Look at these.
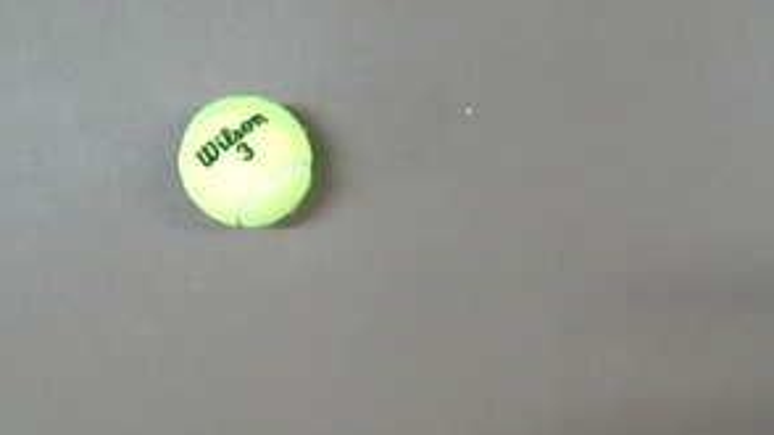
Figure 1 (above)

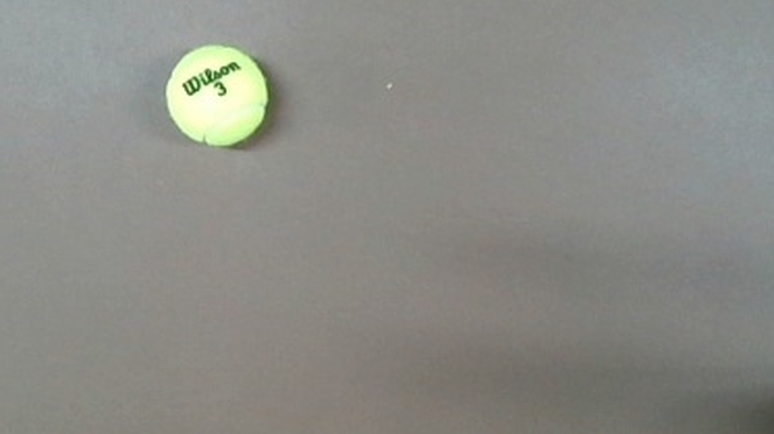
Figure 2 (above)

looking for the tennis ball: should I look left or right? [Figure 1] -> Left.
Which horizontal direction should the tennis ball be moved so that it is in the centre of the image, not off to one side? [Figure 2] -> Right.
